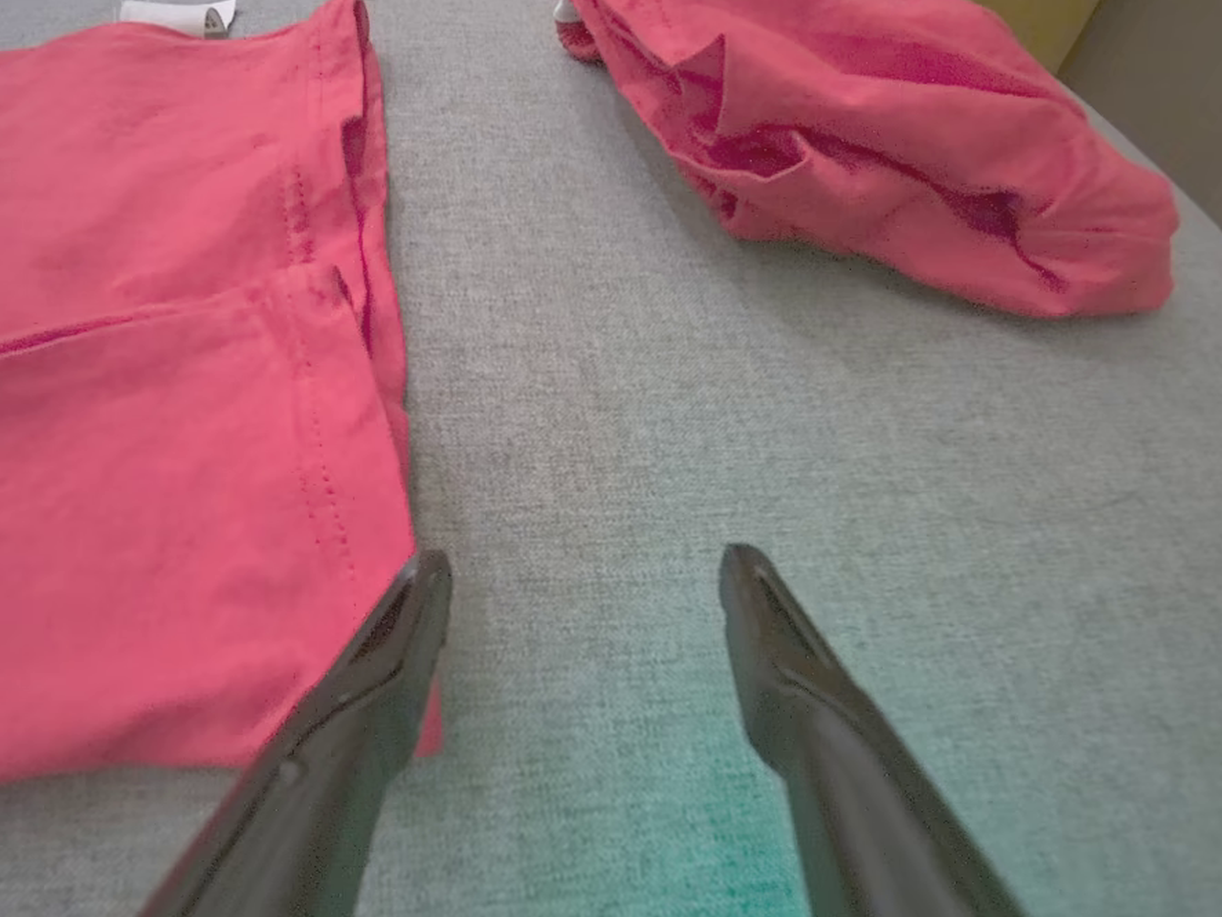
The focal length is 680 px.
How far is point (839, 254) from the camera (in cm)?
18.1
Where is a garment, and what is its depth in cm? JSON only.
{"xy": [853, 109], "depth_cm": 14.3}
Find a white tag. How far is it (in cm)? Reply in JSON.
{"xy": [196, 19], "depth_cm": 22.0}
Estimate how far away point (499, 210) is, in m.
0.18
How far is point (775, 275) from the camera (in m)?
0.18
